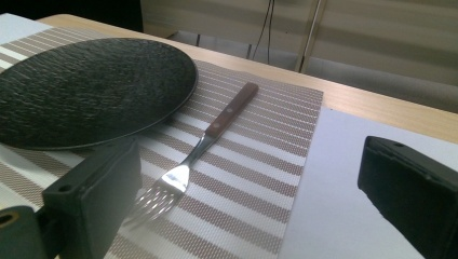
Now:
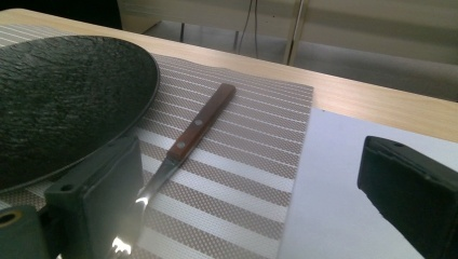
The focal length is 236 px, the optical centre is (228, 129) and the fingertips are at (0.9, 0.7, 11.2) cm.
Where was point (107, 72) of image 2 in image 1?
[152, 69]
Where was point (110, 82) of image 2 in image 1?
[155, 76]
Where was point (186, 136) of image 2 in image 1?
[220, 119]
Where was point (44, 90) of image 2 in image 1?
[102, 79]
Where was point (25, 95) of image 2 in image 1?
[88, 82]
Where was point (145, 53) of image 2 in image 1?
[184, 55]
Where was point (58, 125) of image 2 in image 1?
[117, 106]
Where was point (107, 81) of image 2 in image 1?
[152, 75]
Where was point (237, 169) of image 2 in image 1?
[260, 147]
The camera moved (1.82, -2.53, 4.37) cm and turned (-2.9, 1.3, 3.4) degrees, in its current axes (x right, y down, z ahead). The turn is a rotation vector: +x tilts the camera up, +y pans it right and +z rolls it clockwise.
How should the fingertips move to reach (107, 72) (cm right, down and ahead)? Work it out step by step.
Same point in image 1: (152, 69)
Lens distortion: small
Corrected for the turn = (152, 69) rotated by (2.9, -1.3, -3.4) degrees = (141, 60)
Shift in x = 141 - 107 = 34 px
Pixels from centre = 141 - 228 = -87 px
Depth = (focal length · move right - pixels from centre · move ahead) / shift = (236 · 1.82 - (-87) · 4.37) / 34 = (429.52 - (-380.19)) / 34 = 809.71 / 34 = 23.8 cm
Right of the camera = (x - centre x) · depth / focal length = (107 - 228) · 23.8 / 236 = -12.2 cm
Down from the camera = (y - centre y) · depth / focal length = (72 - 129) · 23.8 / 236 = -5.7 cm
Offset = (right, down, depth) - fingertips = (-12.2, -5.7, 23.8) - (0.9, 0.7, 11.2) = (-13.1, -6.4, 12.6) cm
Between the fingers? no
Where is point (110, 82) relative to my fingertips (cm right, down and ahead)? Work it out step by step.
Same point in image 1: (155, 76)
Lens distortion: small
Corrected for the turn = (155, 76) rotated by (2.9, -1.3, -3.4) degrees = (145, 68)
Shift in x = 145 - 110 = 35 px
Pixels from centre = 145 - 228 = -83 px
Depth = (focal length · move right - pixels from centre · move ahead) / shift = (236 · 1.82 - (-83) · 4.37) / 35 = (429.52 - (-362.71)) / 35 = 792.23 / 35 = 22.6 cm
Right of the camera = (x - centre x) · depth / focal length = (110 - 228) · 22.6 / 236 = -11.3 cm
Down from the camera = (y - centre y) · depth / focal length = (82 - 129) · 22.6 / 236 = -4.5 cm
Offset = (right, down, depth) - fingertips = (-11.3, -4.5, 22.6) - (0.9, 0.7, 11.2) = (-12.2, -5.2, 11.4) cm
Between the fingers? no
